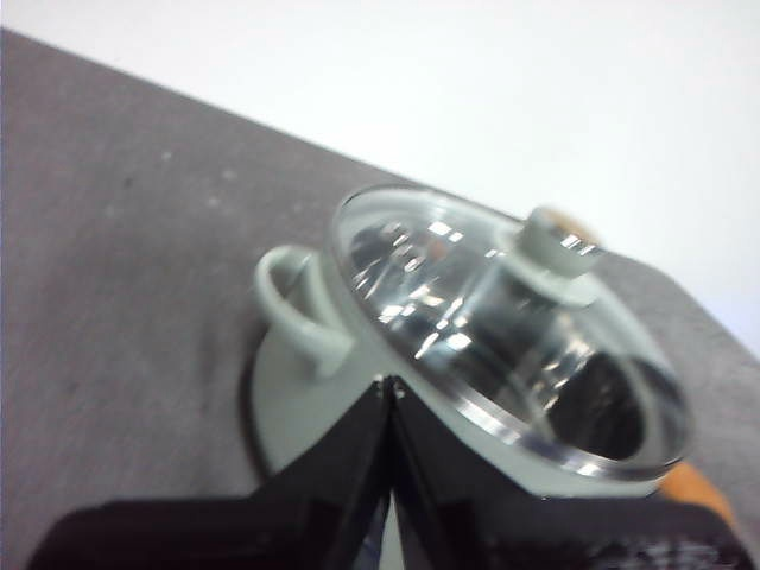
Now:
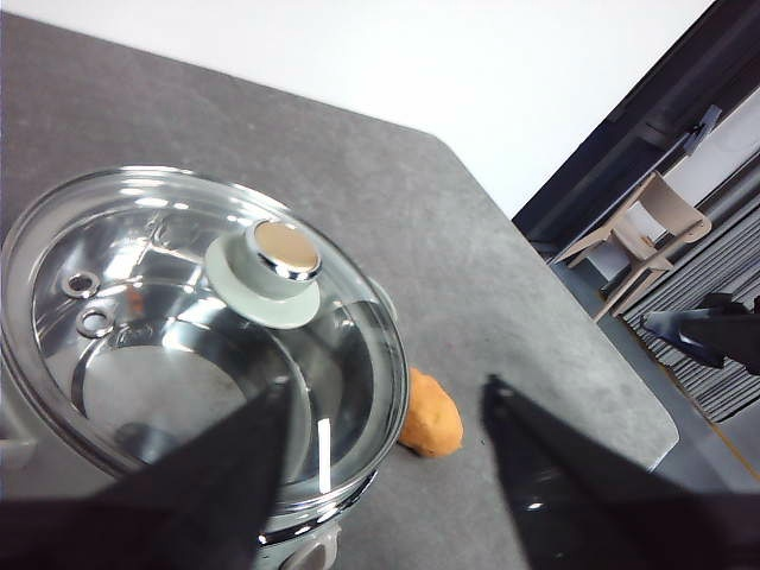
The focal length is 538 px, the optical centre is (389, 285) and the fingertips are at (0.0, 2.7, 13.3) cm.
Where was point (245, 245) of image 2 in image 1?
[533, 222]
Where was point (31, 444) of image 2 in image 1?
[346, 344]
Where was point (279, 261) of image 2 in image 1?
[568, 234]
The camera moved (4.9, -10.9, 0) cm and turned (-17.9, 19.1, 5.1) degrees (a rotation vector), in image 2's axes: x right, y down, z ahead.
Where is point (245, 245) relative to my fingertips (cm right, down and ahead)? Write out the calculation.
Same point in image 1: (533, 222)
Lens distortion: small
Without the rotation = (533, 222) rotated by (17.9, -19.1, -5.1) degrees = (339, 37)
Parallax in y = 37 - 245 = -208 px
Pixels from centre = 37 - 285 = -248 px
Depth = (focal length · move down - pixels from centre · move ahead) / parallax = (538 · (-10.9) - (-248) · 0) / (-208) = (-5864.2 - 0) / (-208) = -5864.2 / (-208) = 28.2 cm
Right of the camera = (x - centre x) · depth / focal length = (245 - 389) · 28.2 / 538 = -7.5 cm
Down from the camera = (y - centre y) · depth / focal length = (245 - 285) · 28.2 / 538 = -2.1 cm
Offset = (right, down, depth) - fingertips = (-7.5, -2.1, 28.2) - (0.0, 2.7, 13.3) = (-7.5, -4.8, 14.9) cm
If I closed now, would that point be between the fingertips? no
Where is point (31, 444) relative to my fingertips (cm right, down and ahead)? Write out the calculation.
Same point in image 1: (346, 344)
Lens distortion: small
Without the rotation = (346, 344) rotated by (17.9, -19.1, -5.1) degrees = (148, 183)
Parallax in y = 183 - 444 = -261 px
Pixels from centre = 183 - 285 = -102 px
Depth = (focal length · move down - pixels from centre · move ahead) / parallax = (538 · (-10.9) - (-102) · 0) / (-261) = (-5864.2 - 0) / (-261) = -5864.2 / (-261) = 22.5 cm
Right of the camera = (x - centre x) · depth / focal length = (31 - 389) · 22.5 / 538 = -15.0 cm
Down from the camera = (y - centre y) · depth / focal length = (444 - 285) · 22.5 / 538 = 6.6 cm
Offset = (right, down, depth) - fingertips = (-15.0, 6.6, 22.5) - (0.0, 2.7, 13.3) = (-15.0, 3.9, 9.2) cm
If I closed now, would that point be between the fingertips? no
